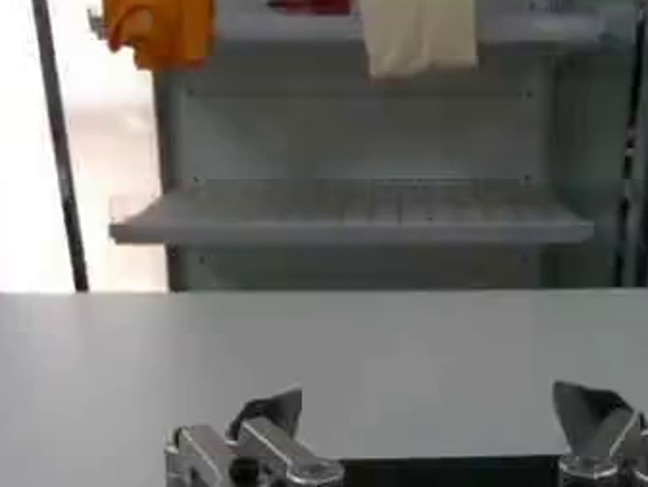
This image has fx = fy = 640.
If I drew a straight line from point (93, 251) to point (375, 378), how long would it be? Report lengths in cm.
Approximately 158 cm
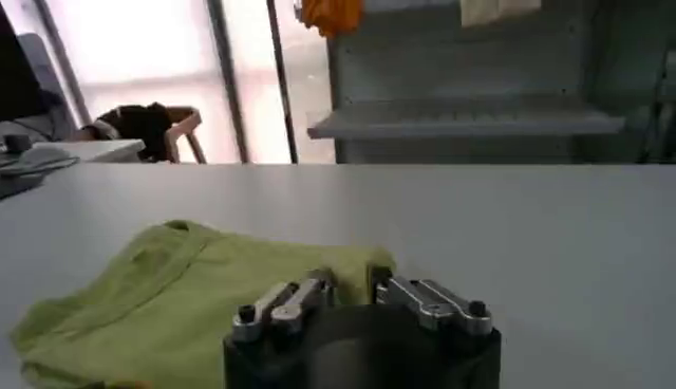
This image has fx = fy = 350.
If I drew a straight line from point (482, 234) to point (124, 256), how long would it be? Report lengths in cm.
Approximately 35 cm
